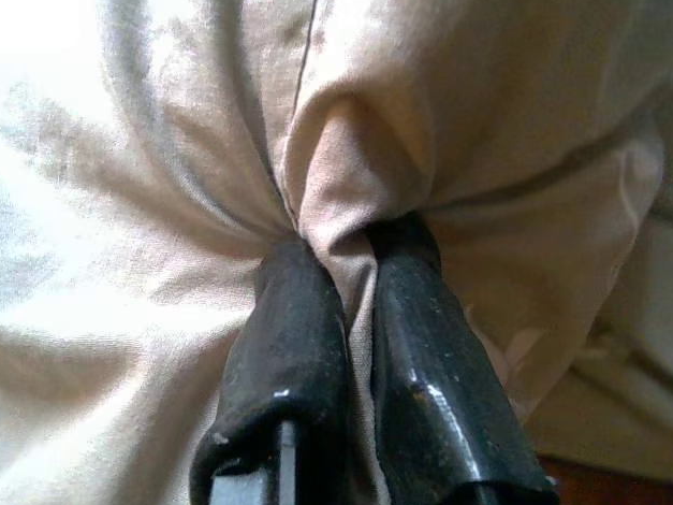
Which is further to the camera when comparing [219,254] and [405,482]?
[219,254]

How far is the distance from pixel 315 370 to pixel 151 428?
0.153ft

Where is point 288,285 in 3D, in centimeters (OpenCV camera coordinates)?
(-0.8, 0.5, 6.7)

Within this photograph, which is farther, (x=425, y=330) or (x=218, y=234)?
(x=218, y=234)

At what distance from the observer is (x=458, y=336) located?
61mm

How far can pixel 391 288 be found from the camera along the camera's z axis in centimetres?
6.6

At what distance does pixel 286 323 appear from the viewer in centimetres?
6.1

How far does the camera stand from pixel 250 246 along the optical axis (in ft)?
0.28

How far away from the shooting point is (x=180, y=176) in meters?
0.09

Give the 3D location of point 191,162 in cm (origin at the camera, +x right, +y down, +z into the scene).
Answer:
(-2.9, -1.8, 8.5)

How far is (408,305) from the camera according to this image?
0.06 m

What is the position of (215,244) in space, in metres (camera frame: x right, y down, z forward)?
(-0.025, -0.002, 0.090)

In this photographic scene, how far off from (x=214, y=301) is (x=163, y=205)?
23mm

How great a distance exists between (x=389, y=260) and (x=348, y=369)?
1.9 cm

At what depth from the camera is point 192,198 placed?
0.09 m

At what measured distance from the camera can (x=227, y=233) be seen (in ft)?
0.29

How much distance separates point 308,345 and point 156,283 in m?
0.05

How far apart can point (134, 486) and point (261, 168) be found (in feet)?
0.21

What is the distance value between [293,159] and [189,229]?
30 mm

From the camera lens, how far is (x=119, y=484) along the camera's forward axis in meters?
0.08

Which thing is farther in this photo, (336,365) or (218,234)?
(218,234)
